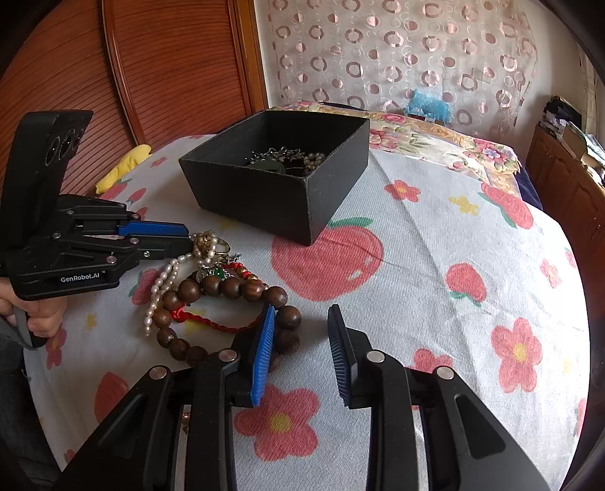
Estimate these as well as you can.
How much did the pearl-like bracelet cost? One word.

Unknown

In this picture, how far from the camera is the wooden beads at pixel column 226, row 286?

Around 0.133 m.

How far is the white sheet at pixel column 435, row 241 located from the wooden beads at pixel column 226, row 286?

Around 0.152 m.

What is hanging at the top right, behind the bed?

It is a pale, sheer curtain with a pattern of rings and dots.

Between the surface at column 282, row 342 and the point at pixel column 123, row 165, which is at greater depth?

The point at pixel column 123, row 165.

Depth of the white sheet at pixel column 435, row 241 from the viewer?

Around 0.157 m.

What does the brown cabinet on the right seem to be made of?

Wood

